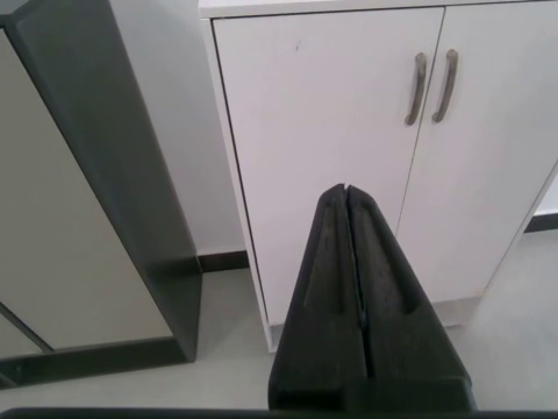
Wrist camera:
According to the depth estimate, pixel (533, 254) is 40.9 inches from the camera.
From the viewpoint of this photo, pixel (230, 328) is 38.5 inches away.
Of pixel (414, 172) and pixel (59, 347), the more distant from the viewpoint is pixel (59, 347).
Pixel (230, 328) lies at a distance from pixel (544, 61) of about 33.3 inches.
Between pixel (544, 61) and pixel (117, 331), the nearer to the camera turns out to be pixel (544, 61).
